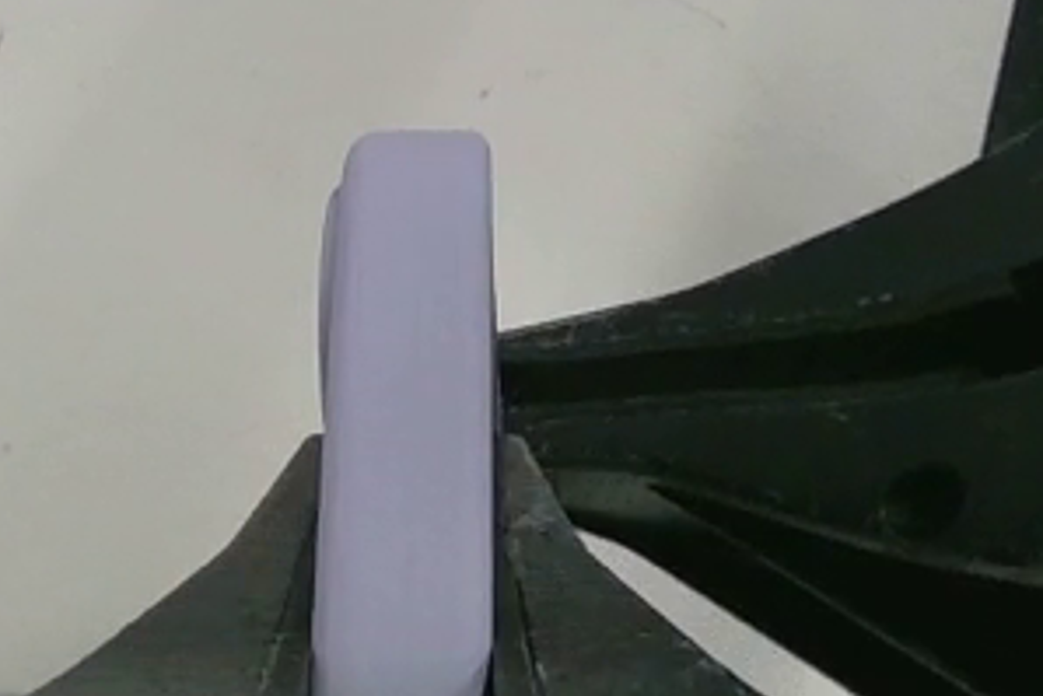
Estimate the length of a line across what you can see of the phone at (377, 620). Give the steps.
Actual size: about 1.1 cm
Endpoints: (312, 619), (490, 624)
Size in pixels = sqrt((490 - 312)^2 + (624 - 619)^2) = 178 px
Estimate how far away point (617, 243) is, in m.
0.45
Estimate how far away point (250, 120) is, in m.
0.46
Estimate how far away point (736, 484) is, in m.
0.15
